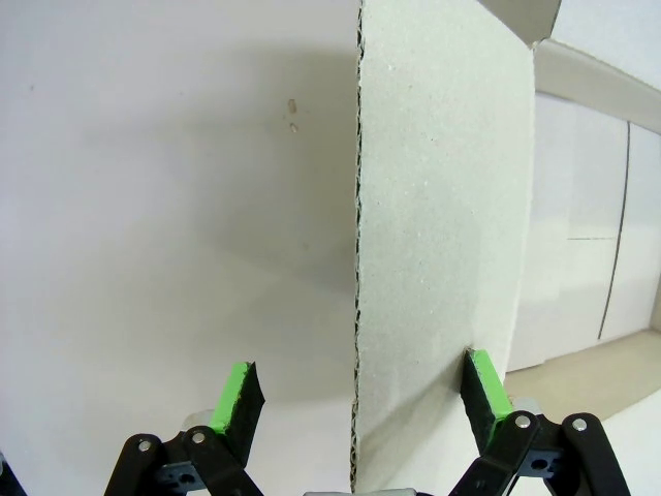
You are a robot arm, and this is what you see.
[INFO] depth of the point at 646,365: 28.0 cm
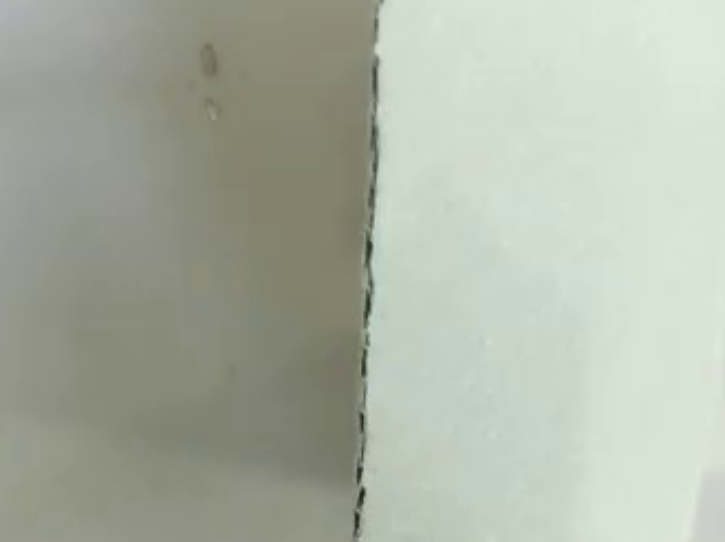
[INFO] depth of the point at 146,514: 23.0 cm
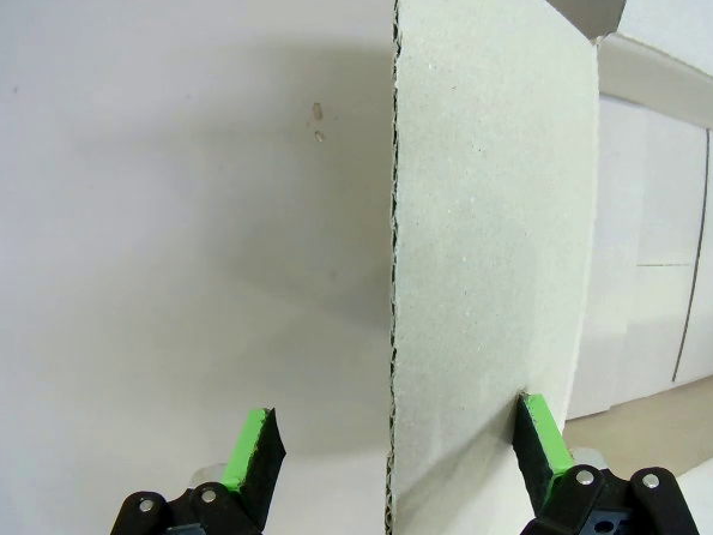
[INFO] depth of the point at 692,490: 21.1 cm
